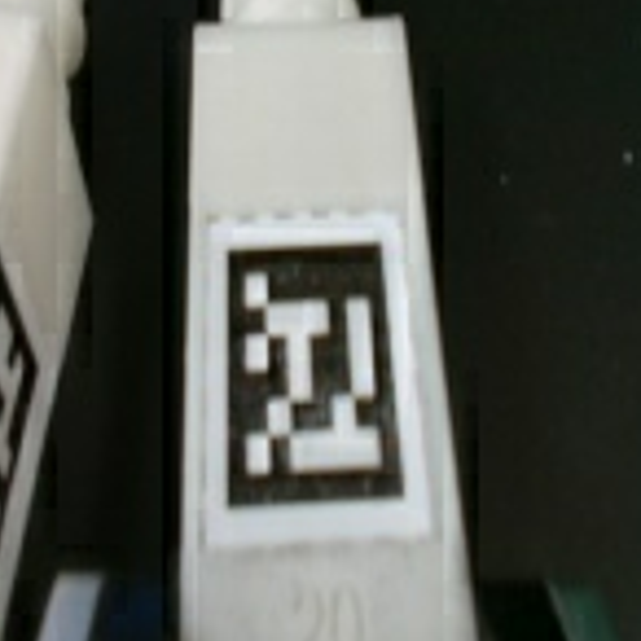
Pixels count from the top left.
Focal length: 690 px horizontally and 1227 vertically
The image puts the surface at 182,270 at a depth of 12 cm.
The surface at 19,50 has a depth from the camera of 10 cm.
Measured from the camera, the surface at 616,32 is 14 cm away.
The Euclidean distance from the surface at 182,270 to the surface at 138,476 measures 2 cm.
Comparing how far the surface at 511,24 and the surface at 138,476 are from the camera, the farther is the surface at 511,24.
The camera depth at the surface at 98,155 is 13 cm.
